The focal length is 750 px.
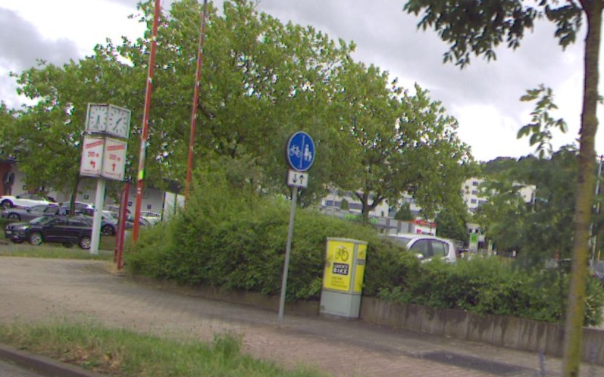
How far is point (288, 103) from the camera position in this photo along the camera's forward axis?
34907mm

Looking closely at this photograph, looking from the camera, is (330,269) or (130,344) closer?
(130,344)

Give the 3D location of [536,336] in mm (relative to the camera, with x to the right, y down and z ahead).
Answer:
(3747, 2278, 11508)

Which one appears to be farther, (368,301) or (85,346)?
(368,301)

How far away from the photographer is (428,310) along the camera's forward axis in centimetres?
1297

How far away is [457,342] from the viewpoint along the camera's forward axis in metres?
12.0

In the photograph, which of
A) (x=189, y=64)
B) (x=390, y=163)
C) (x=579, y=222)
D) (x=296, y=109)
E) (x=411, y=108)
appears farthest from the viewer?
(x=390, y=163)

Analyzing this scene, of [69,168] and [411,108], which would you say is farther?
[69,168]

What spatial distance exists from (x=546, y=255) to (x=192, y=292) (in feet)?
40.7

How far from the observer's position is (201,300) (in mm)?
15465

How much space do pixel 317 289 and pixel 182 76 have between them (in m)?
17.0

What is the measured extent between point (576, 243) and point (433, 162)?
36744 millimetres

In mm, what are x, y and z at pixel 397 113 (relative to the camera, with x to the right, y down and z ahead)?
(5142, -3893, 40526)

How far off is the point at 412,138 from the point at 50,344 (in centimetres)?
3513

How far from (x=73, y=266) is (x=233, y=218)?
6.95 m

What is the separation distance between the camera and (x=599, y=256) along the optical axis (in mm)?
5441

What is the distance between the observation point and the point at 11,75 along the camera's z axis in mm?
44885

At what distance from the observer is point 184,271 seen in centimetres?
1702

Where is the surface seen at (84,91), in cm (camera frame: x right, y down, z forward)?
(-799, -344, 3148)

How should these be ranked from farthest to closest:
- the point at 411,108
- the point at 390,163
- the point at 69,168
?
1. the point at 69,168
2. the point at 390,163
3. the point at 411,108

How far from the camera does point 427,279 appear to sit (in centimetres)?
1325

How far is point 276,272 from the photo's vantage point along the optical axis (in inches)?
588

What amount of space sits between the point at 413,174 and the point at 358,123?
33.7 ft
